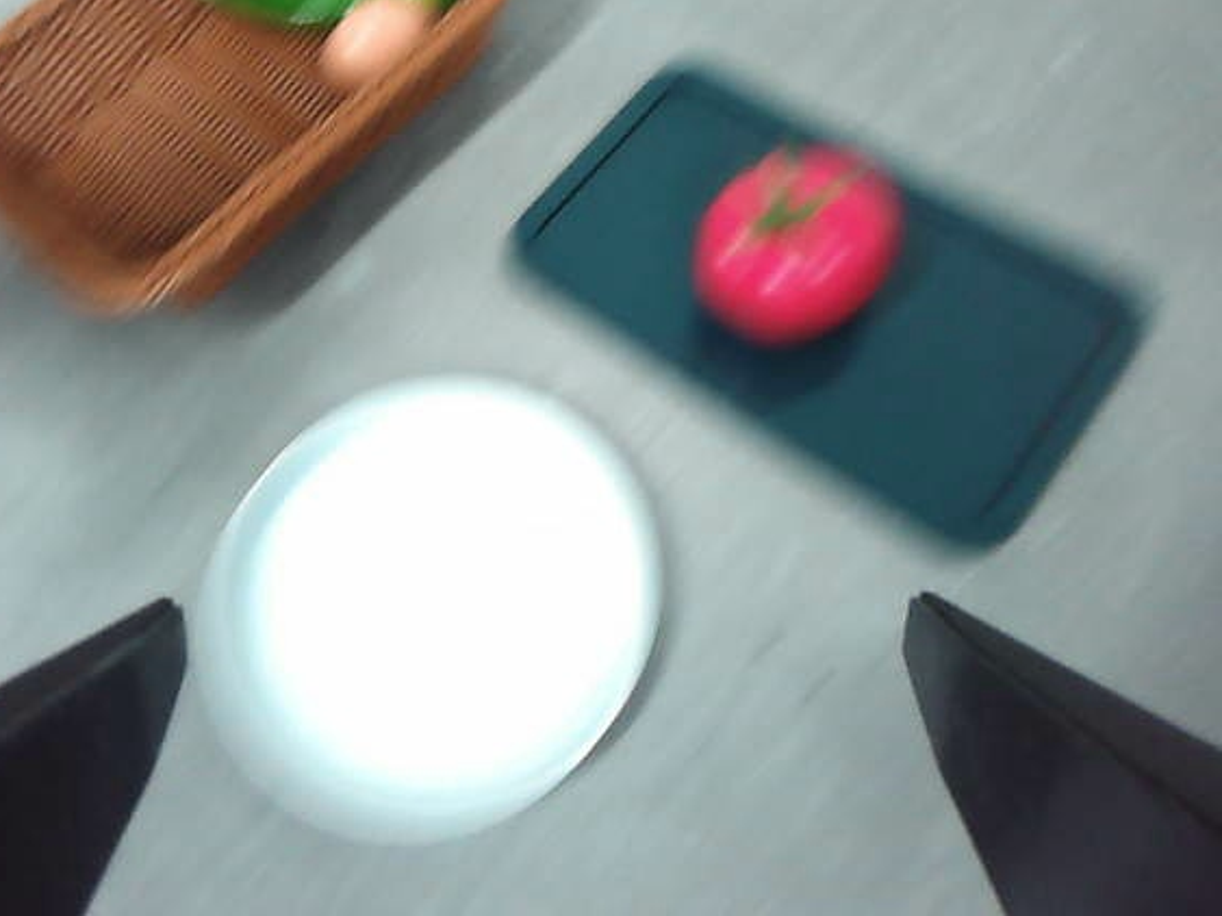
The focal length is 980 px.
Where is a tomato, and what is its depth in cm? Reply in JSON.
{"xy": [799, 233], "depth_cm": 40.4}
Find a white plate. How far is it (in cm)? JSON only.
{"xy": [428, 611], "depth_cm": 41.9}
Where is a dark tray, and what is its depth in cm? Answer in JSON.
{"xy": [949, 400], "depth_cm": 43.2}
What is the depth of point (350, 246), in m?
0.50
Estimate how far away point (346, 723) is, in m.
0.40
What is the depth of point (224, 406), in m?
0.47
